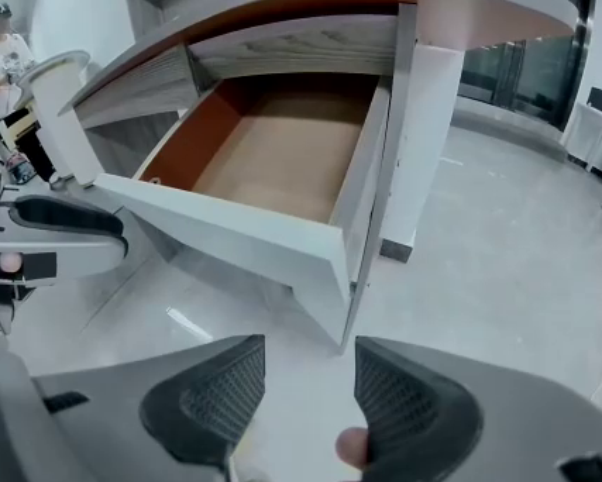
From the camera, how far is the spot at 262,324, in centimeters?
66.2 cm
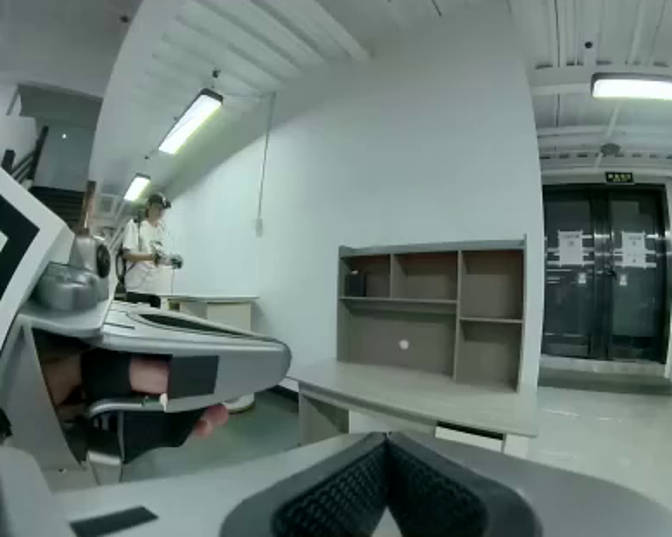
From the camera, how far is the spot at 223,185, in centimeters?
255.9 cm
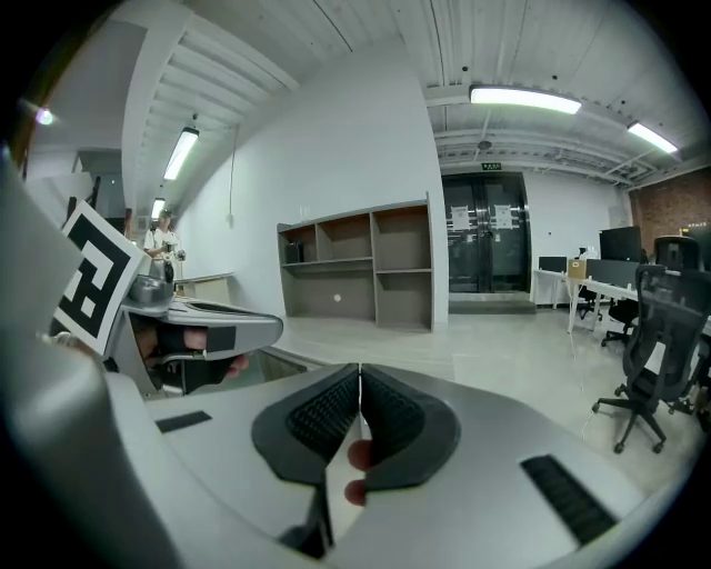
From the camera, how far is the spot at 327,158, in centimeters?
89.5 cm
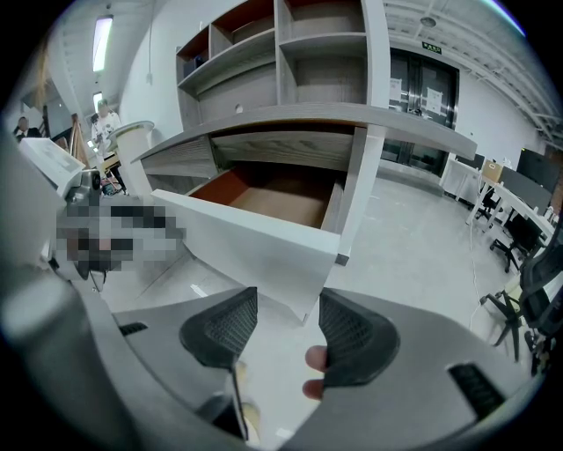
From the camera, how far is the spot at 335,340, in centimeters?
7.6 cm
